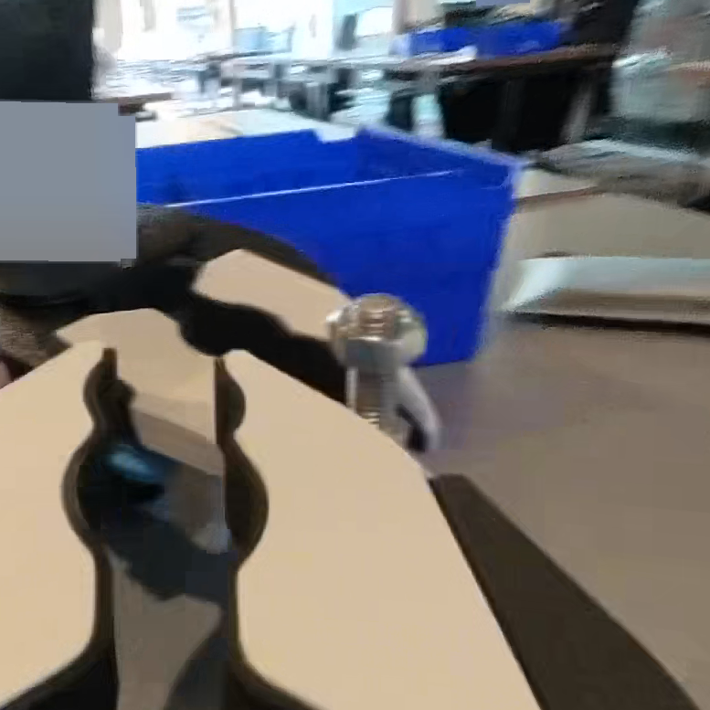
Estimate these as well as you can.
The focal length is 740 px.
1. When you look at this photo, can you tell me which of the two, the nut at pixel (376, 329) or the point at (407, 682), is positioned farther away from the camera that took it? Tell me briefly.
I think the nut at pixel (376, 329).
2. Give the depth of the point at (188, 481) relative to the camera. Report lengths in m. Tell me briefly.
Somewhere near 0.191 m.
3. How much greater is the camera distance to the point at (631, 241) than to the point at (302, 238)? Report lengths in m. Tell me briefly.
About 0.284 m.
4. How distant is the point at (407, 682) from the nut at pixel (376, 329)? Report lengths in m. Tell me briefly.
I'd say 0.084 m.
5. From where this photo was taken, how far away is the point at (620, 698)? Report lengths in m. Tell me briefly.
It's 0.072 m away.
6. the depth at the point at (61, 57)? Report lengths in m. Tell me briefly.
0.203 m, roughly.
